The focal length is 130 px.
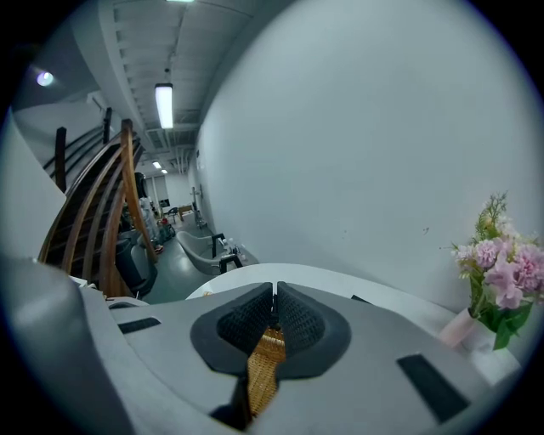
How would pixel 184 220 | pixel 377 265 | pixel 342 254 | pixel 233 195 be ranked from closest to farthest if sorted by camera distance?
pixel 377 265 < pixel 342 254 < pixel 233 195 < pixel 184 220

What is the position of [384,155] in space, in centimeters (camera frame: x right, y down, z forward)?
(31.8, -18.2, 28.1)

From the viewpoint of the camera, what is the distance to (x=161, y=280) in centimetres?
144.0

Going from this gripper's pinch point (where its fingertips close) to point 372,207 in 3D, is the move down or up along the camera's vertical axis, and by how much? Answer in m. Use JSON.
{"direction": "up", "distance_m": 0.088}

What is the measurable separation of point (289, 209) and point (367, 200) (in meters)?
0.372

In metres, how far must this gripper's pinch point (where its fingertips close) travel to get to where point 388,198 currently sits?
0.412

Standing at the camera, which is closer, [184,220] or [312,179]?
[312,179]

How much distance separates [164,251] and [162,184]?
322.6 cm

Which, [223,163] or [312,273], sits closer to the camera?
[312,273]

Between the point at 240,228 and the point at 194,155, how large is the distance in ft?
10.692

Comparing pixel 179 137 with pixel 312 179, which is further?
pixel 179 137

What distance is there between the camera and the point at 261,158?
74.5 cm

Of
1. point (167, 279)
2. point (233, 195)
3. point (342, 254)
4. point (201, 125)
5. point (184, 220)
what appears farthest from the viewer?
point (184, 220)

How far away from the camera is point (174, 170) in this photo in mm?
4102

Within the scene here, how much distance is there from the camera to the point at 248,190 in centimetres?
97.5

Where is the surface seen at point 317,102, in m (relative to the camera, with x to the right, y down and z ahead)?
(0.167, -0.447, 0.379)

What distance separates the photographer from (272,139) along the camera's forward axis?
0.627 m

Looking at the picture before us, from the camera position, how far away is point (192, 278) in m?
1.566

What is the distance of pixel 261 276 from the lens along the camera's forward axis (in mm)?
463

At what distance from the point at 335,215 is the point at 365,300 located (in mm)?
307

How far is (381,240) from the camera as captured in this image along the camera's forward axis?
342 mm

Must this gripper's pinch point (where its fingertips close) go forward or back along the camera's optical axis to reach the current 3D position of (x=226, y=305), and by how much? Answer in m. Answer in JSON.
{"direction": "back", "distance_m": 0.042}

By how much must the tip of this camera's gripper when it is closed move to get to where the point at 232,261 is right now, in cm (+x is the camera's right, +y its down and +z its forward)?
(-29.4, 25.4, 77.7)

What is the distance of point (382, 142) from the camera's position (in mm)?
273

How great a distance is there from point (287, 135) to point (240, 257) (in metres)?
1.004

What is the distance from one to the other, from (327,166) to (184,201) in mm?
5672

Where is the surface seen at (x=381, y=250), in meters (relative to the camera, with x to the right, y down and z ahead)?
(0.353, 0.103, 0.346)
